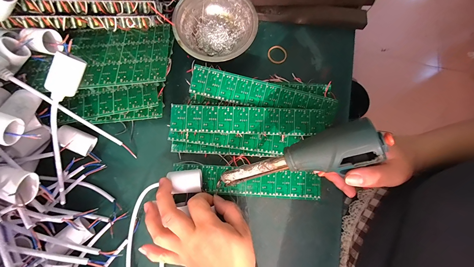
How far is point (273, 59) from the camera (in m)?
0.362
